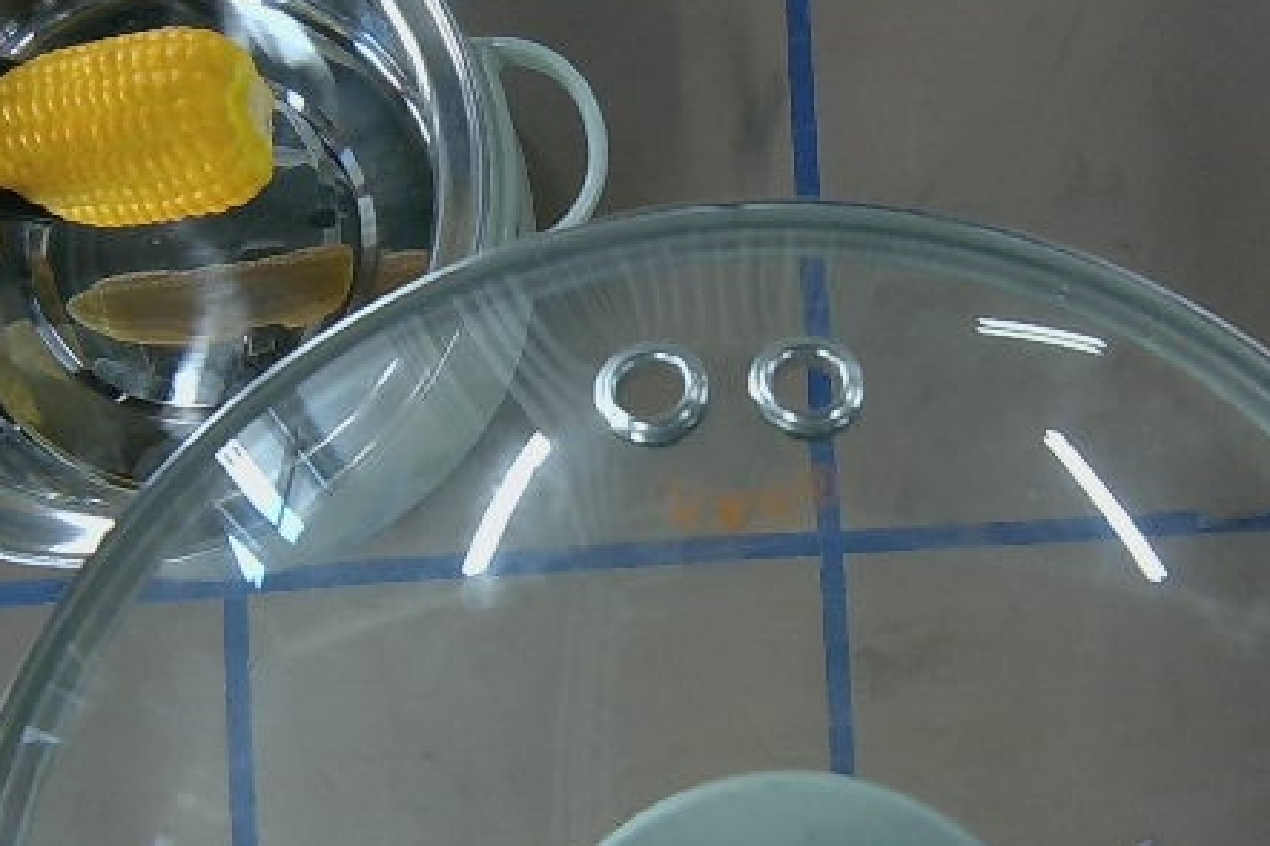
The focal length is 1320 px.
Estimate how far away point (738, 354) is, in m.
0.23
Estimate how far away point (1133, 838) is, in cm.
51.8
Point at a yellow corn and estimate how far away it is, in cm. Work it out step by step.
Pixel: (124, 130)
Edges: (48, 53), (76, 223)
Size in pixels = sqrt((76 - 48)^2 + (223 - 53)^2) = 172 px
Actual size ≈ 4.5 cm
Depth = focal length * actual size / size in pixels = 1320 * 4.5 / 172 = 34.5 cm
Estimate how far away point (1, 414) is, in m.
0.46
